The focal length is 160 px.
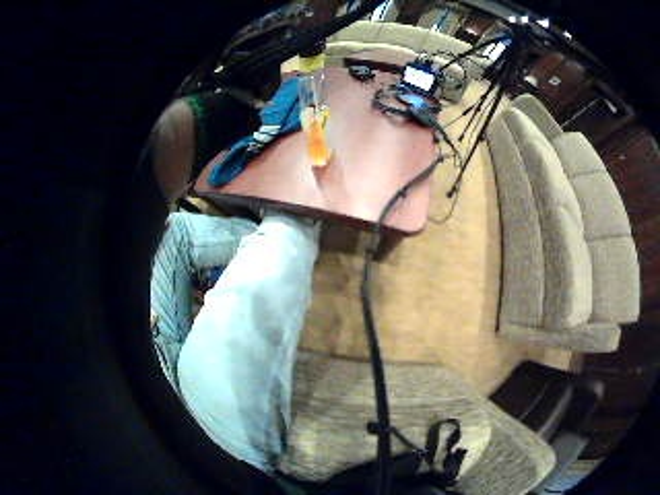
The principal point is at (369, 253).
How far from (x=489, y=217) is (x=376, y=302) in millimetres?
840

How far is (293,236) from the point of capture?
0.903 ft

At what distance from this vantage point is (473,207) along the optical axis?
79.6 cm

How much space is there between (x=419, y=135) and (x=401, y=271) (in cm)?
56.4

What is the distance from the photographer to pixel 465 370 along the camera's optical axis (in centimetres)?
65.8

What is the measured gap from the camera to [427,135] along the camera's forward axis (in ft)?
1.053

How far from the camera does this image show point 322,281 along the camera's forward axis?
693 mm

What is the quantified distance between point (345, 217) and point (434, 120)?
369 millimetres

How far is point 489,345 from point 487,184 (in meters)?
1.028

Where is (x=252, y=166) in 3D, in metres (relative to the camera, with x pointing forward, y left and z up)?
(0.264, 0.261, 0.195)

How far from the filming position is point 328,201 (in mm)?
262

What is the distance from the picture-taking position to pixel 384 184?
10.86 inches

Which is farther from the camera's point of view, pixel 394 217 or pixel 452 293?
pixel 452 293

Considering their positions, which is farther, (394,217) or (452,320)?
(452,320)

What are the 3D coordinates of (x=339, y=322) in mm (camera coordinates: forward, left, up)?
(666, 136, -316)

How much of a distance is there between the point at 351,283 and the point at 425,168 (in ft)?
1.793

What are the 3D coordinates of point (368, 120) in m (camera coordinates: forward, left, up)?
(0.313, 0.003, 0.332)

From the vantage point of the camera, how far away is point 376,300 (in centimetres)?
71.2

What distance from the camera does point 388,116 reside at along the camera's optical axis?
0.324 m

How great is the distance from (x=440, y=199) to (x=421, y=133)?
0.564 meters

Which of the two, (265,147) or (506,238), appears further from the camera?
(506,238)
